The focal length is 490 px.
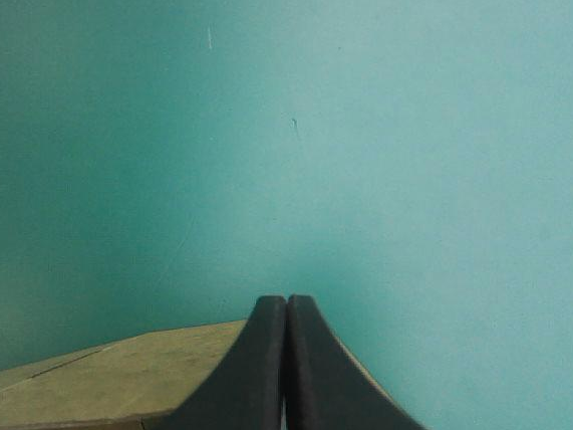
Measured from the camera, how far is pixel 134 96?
333mm

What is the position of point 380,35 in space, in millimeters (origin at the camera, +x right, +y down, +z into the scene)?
(62, -118, 325)

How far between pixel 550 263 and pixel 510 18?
157 millimetres

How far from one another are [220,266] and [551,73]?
0.241 m

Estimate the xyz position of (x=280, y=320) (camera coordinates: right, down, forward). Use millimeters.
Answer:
(-1, 22, 104)

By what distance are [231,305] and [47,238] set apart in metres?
0.131

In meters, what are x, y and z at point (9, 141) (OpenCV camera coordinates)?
(-0.189, -0.050, 0.338)

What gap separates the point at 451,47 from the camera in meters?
0.321

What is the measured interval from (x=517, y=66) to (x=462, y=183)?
0.083 m

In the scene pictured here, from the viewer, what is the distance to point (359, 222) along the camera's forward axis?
312 mm

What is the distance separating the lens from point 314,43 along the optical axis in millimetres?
328

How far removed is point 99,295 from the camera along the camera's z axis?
32.1 centimetres

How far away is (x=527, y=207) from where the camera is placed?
1.000 feet

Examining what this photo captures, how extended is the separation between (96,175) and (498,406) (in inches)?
11.24

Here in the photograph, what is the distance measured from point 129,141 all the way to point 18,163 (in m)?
0.078

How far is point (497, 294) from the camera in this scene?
0.300 meters

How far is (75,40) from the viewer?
34.2cm

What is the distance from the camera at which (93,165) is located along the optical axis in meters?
0.331
